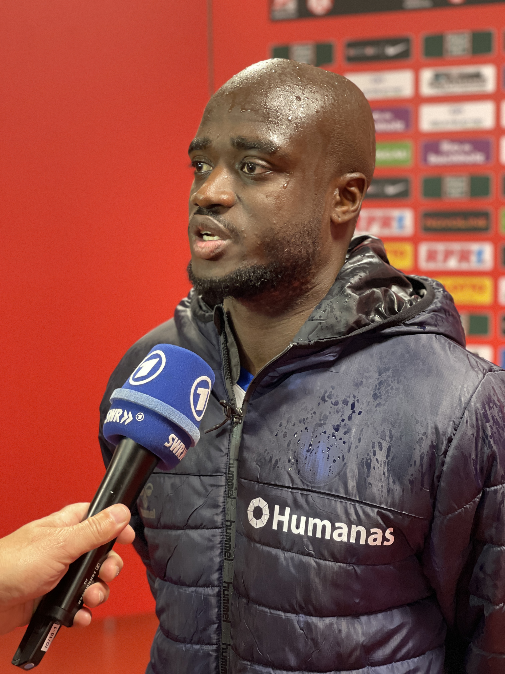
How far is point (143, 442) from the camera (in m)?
1.057
